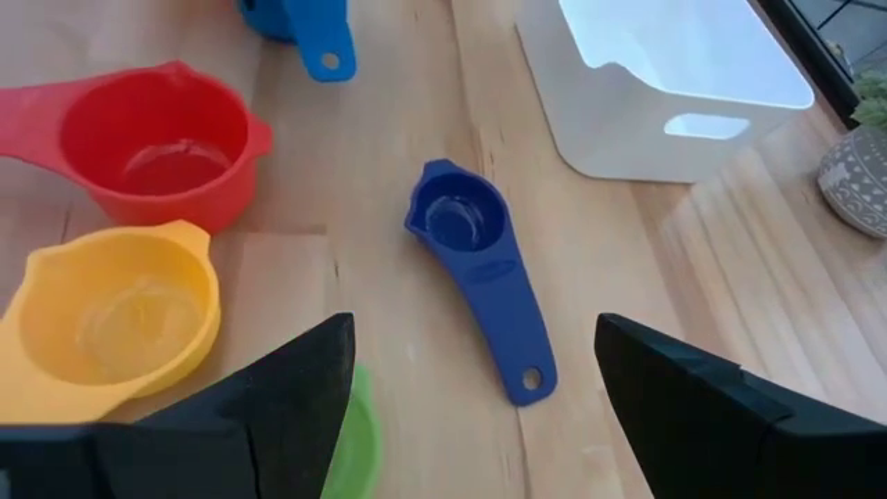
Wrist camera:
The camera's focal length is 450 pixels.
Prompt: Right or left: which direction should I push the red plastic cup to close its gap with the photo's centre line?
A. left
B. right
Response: B.

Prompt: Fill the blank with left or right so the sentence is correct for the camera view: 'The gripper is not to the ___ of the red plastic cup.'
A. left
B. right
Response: A.

